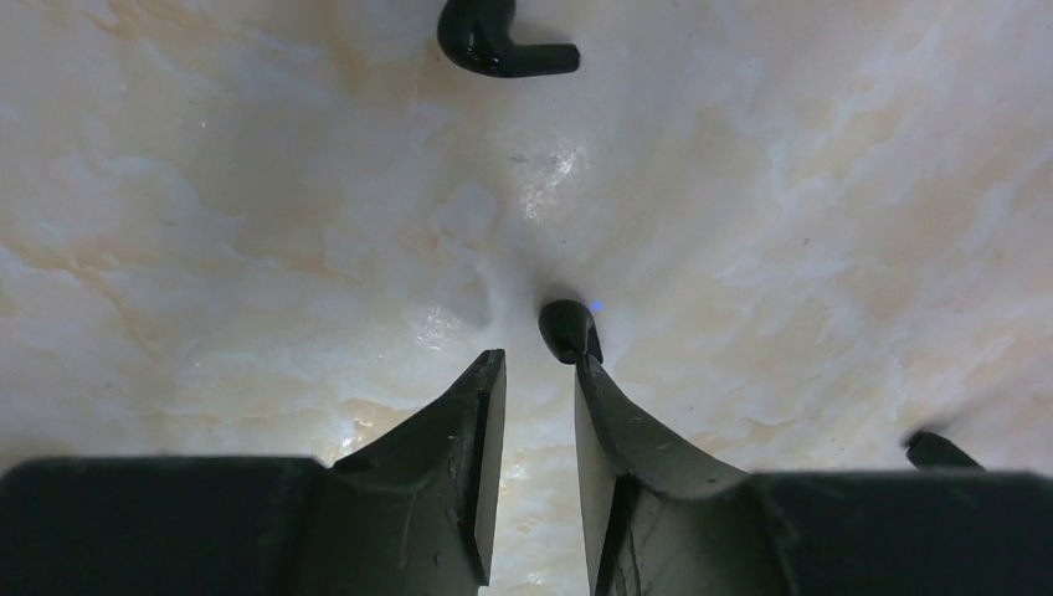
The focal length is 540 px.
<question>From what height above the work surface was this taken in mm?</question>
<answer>126mm</answer>
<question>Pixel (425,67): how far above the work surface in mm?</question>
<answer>0mm</answer>
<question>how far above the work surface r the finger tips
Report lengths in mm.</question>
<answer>17mm</answer>
